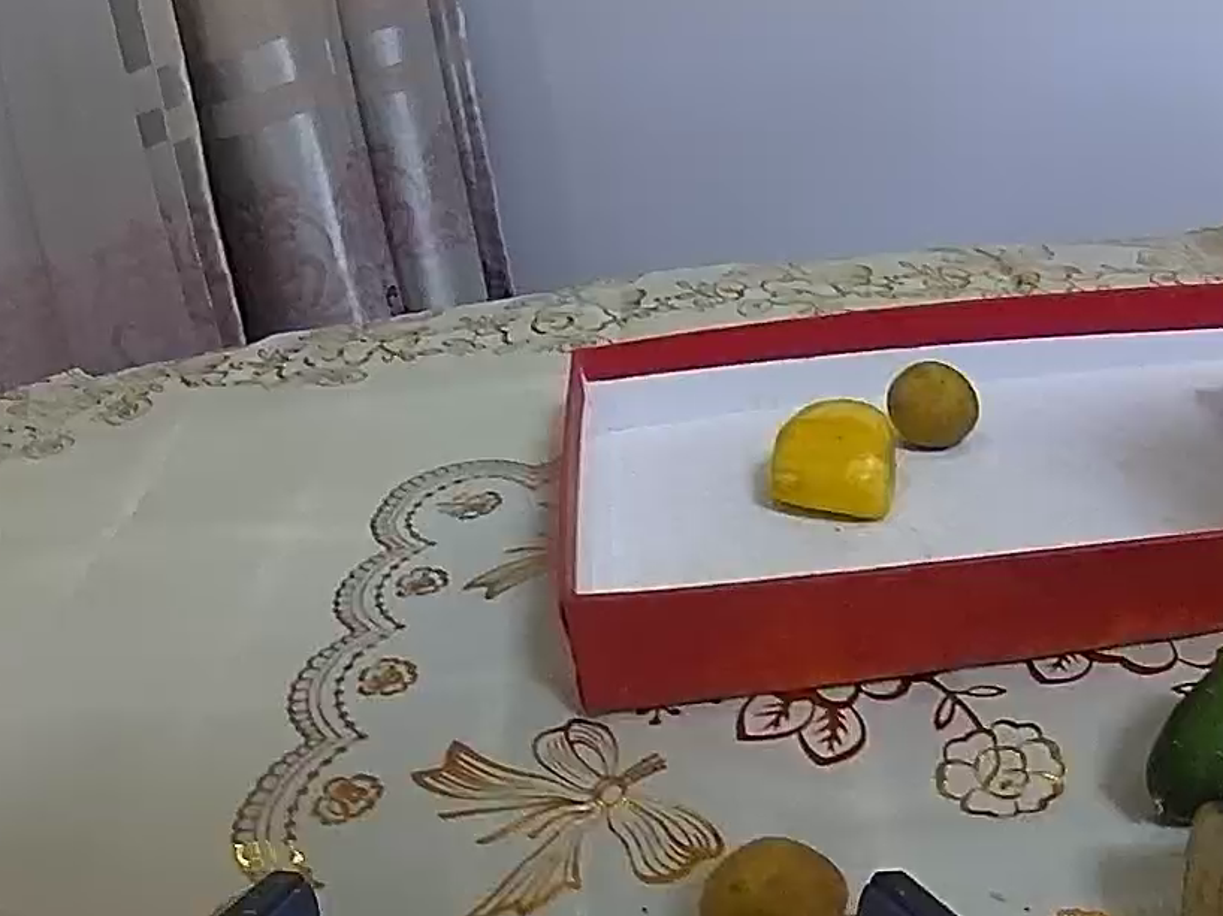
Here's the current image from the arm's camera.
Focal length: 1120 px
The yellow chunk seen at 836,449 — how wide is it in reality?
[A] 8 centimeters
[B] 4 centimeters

B

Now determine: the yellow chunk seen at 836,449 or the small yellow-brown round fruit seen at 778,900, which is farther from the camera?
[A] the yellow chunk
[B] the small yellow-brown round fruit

A

